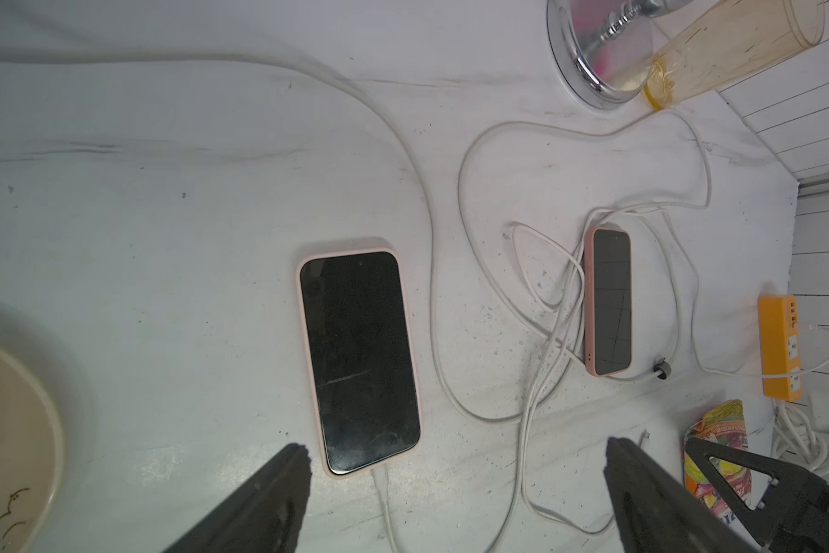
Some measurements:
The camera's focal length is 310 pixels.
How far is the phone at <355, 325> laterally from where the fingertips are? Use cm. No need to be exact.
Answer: Left 6 centimeters
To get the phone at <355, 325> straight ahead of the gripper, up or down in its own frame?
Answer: Down
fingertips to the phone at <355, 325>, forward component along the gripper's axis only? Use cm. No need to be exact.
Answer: ~13 centimeters
